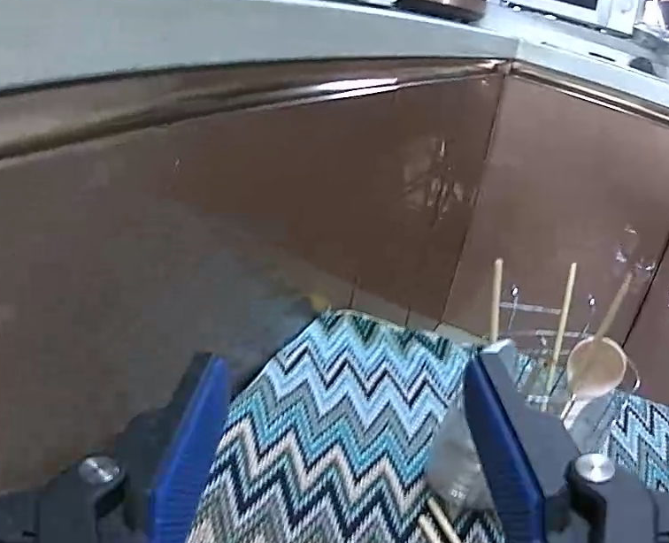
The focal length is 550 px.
Q: What is the depth value of the point at column 327, row 414? Use a full sentence.
A: From where the picture was taken, the point at column 327, row 414 is about 19.1 in away.
Q: What is the depth value of the blue-and-teal zigzag woven mat seen at column 303, row 476? Use a full sentence.
A: From where the picture was taken, the blue-and-teal zigzag woven mat seen at column 303, row 476 is about 16.4 in away.
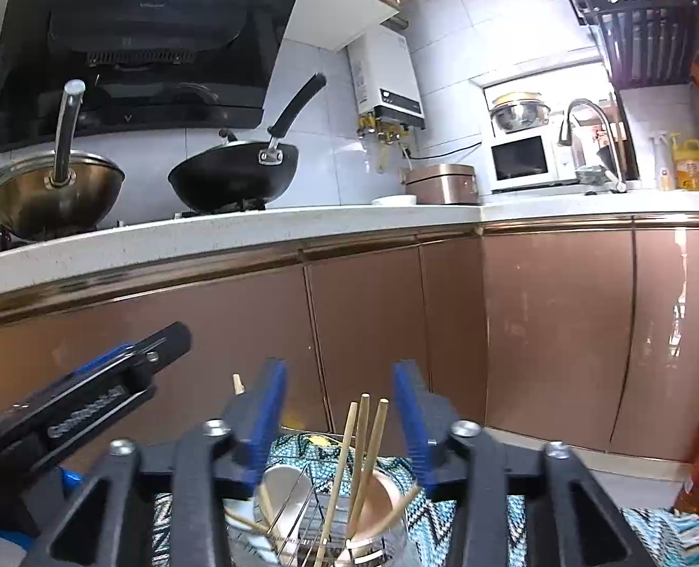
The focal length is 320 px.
Q: What is the depth value of the point at column 163, row 212? Use a full sentence.
A: From where the picture was taken, the point at column 163, row 212 is about 32.3 in away.
Q: What is the depth value of the microwave seen at column 524, row 161? Use a full sentence.
A: From where the picture was taken, the microwave seen at column 524, row 161 is about 45.6 in away.
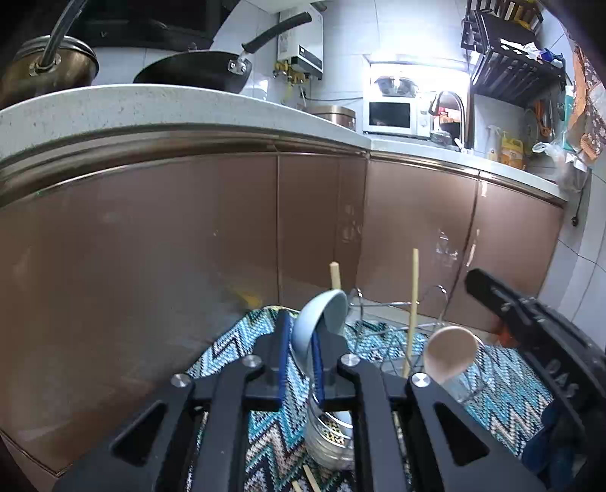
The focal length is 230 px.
Q: What is the depth value of the rack seen at column 386, row 304? Use a full sentence.
A: From where the picture was taken, the rack seen at column 386, row 304 is about 38.5 in away.
Q: What is the depth value of the point at column 270, row 390? Use a full sentence.
A: From where the picture was taken, the point at column 270, row 390 is about 2.5 in away.
